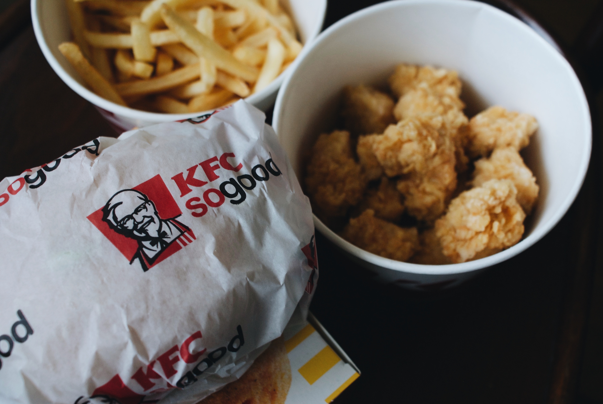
* **camera range to the surface at (379,50):** 0.273 m.
* **the fried chicken piece at (481,221) z-depth:** 0.212 m.
* **the french fry at (207,46) camera depth:** 0.255 m.
